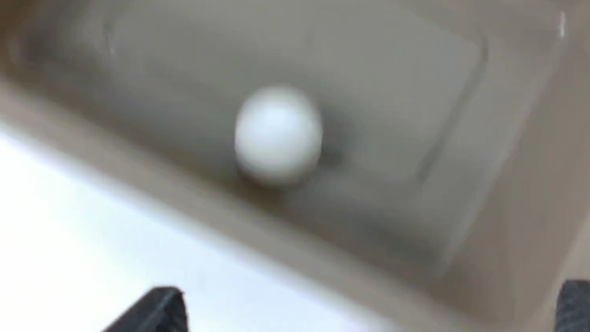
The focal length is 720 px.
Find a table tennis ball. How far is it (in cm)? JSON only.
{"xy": [279, 127], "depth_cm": 30.7}
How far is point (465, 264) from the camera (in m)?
0.341
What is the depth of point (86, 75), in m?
0.345
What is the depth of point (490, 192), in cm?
35.6
